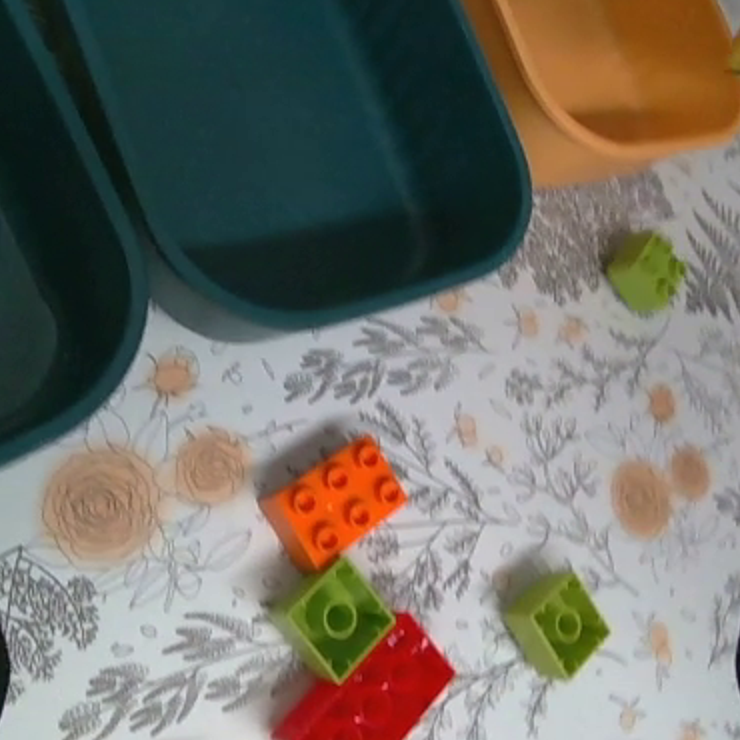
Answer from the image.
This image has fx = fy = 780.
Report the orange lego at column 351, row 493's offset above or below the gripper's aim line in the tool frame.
Go 11.0cm down.
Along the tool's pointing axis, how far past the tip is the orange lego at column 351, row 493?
That'd be 17.4cm.
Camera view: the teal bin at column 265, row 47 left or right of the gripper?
For the teal bin at column 265, row 47, it's left.
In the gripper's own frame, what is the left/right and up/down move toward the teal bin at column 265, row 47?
Go 4.4cm left and 3.9cm up.
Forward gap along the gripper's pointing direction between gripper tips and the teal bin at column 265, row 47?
31.1cm from the fingertips.
